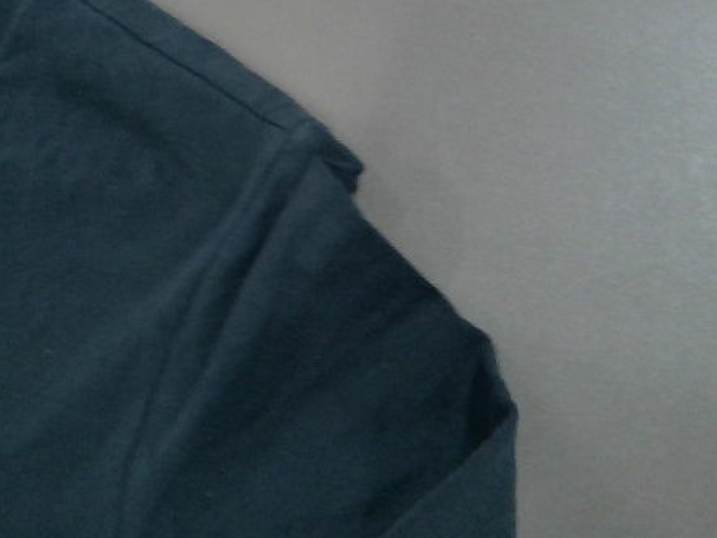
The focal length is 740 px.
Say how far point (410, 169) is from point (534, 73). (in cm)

They're about 5.3cm apart.

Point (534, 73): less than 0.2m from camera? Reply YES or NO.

NO

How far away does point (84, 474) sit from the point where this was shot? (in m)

0.229m, roughly.

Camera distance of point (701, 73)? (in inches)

9.6in from the camera.

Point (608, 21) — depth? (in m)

I'd say 0.255m.

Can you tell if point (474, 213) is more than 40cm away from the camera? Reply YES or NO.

NO

